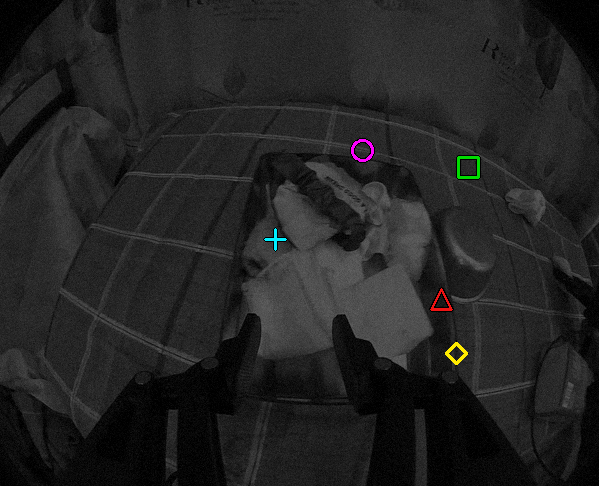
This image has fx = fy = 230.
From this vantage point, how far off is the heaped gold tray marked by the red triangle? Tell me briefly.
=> 16.6 centimetres.
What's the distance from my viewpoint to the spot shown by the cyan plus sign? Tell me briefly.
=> Maybe 19.7 centimetres.
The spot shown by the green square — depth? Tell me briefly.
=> About 32.7 centimetres.
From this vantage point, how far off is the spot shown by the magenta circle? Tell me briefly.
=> 32.0 centimetres, roughly.
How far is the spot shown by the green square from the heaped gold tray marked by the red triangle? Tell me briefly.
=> approx 33.9 centimetres
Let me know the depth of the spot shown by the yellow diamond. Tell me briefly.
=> 13.4 centimetres, roughly.
